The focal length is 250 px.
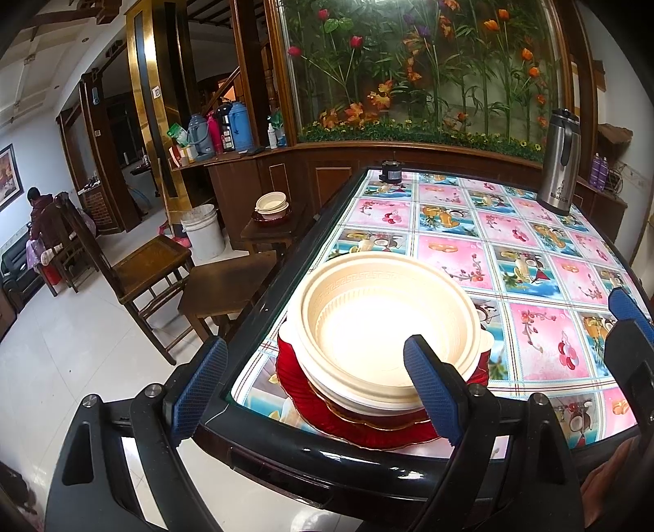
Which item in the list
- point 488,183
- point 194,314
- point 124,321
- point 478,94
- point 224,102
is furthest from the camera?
point 224,102

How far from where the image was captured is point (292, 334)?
160 millimetres

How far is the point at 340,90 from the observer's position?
120.2cm

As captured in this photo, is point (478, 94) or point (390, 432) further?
point (478, 94)

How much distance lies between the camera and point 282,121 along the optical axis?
4.508ft

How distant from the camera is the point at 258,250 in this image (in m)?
1.211

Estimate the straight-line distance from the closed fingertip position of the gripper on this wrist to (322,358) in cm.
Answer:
2.3

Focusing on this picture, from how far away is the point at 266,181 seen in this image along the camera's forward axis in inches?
59.64

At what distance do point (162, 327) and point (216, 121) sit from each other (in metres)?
1.508

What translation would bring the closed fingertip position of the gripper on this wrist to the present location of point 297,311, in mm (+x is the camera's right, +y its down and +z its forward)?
(-11, -5, 44)

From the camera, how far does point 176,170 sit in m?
1.651

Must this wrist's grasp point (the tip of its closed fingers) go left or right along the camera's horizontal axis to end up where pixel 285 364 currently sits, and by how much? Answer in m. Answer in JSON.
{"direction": "left", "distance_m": 0.025}

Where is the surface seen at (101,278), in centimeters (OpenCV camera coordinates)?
(-223.7, 10.5, 195.6)

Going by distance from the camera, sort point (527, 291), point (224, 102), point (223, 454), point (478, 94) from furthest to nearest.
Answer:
point (224, 102), point (478, 94), point (527, 291), point (223, 454)

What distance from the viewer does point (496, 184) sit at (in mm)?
612

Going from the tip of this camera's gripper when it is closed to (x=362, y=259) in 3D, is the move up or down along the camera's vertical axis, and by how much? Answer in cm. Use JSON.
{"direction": "up", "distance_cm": 4.2}

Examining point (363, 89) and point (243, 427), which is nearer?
point (243, 427)

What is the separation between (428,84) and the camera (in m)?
1.009

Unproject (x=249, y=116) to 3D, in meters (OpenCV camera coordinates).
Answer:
(-0.421, -0.989, 1.390)

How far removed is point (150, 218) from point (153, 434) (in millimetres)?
4001

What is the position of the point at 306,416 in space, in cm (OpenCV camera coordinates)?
(-0.6, 11.1, 16.5)

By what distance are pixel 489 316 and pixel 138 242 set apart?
10.733 feet

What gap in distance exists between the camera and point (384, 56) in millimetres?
980

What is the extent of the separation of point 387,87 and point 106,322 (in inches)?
97.43

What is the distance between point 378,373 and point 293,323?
0.254ft

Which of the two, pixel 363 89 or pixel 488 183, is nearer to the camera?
pixel 488 183

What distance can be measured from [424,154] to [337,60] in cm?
74.7
